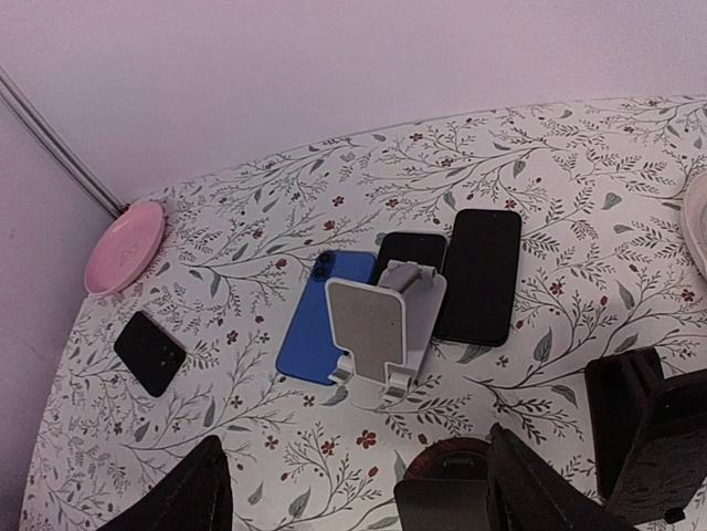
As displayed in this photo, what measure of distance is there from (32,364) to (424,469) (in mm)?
694

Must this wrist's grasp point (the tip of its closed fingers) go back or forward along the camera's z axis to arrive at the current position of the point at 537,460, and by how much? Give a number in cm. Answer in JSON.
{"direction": "back", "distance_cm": 2.2}

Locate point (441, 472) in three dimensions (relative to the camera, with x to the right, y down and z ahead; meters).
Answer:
(0.064, 0.155, 0.246)

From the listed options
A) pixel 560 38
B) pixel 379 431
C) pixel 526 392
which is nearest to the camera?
pixel 526 392

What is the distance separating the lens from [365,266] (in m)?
0.395

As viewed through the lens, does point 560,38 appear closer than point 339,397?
No

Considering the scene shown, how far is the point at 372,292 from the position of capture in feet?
0.847

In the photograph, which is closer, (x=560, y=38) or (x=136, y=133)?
(x=560, y=38)

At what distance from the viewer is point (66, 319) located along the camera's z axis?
59.3 centimetres

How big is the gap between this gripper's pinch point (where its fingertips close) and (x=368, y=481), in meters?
0.221

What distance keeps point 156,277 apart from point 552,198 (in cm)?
55.2

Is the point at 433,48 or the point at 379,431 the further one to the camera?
the point at 433,48

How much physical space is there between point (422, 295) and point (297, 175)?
0.297 metres

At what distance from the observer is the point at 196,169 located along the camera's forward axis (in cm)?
64.3

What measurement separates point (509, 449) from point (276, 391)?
1.002 feet

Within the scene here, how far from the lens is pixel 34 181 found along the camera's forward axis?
0.539 m

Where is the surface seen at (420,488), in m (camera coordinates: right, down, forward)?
(0.037, 0.128, 0.187)

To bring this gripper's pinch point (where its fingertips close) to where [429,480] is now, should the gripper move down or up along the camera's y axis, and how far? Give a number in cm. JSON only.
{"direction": "down", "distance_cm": 6.8}

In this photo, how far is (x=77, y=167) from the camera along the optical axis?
2.045 feet

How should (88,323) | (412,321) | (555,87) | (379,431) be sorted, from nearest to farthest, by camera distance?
(379,431) → (412,321) → (555,87) → (88,323)

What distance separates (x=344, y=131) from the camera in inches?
21.89

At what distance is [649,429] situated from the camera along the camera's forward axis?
0.455 ft

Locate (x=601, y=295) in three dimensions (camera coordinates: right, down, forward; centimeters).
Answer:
(22.5, 2.9, 29.3)

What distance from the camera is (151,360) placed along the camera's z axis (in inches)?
16.53

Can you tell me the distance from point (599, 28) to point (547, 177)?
231 mm

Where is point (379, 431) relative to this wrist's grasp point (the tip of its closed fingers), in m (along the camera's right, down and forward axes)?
(0.019, 0.090, 0.204)

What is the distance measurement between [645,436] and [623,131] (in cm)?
41.3
